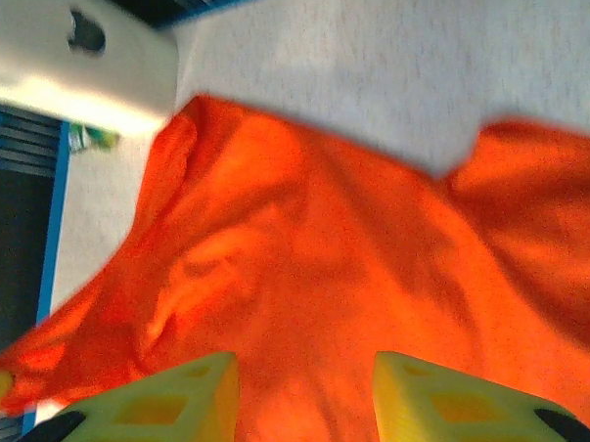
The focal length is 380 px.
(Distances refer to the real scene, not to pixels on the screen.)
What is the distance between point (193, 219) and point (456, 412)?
404mm

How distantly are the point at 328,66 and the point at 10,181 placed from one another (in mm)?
589

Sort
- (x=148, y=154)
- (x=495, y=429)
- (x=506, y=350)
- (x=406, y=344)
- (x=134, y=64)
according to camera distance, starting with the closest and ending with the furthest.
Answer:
(x=495, y=429)
(x=506, y=350)
(x=406, y=344)
(x=134, y=64)
(x=148, y=154)

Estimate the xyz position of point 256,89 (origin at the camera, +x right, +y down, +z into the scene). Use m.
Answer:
(-0.042, -0.144, 0.421)

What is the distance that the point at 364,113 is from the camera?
343mm

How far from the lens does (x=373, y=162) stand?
0.327 meters

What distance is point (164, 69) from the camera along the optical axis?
1.599 feet

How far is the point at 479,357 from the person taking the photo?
267 mm

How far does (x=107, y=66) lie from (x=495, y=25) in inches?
15.21

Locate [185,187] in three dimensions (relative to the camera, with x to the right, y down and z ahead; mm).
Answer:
(-129, -40, 454)

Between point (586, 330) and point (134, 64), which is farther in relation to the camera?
point (134, 64)

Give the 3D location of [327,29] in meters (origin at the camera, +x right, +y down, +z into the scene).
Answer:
(0.032, -0.186, 0.374)

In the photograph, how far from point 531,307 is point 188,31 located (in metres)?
0.492

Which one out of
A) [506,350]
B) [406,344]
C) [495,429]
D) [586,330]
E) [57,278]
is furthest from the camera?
[57,278]

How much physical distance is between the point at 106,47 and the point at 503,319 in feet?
1.534

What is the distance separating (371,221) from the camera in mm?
322

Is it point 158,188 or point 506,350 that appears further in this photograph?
point 158,188

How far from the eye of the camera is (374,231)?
319 mm

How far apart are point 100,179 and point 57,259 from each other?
173mm

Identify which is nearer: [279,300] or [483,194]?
[483,194]

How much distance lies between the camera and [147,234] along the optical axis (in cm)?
48.2

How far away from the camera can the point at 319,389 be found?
1.108ft

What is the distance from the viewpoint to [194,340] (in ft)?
1.425
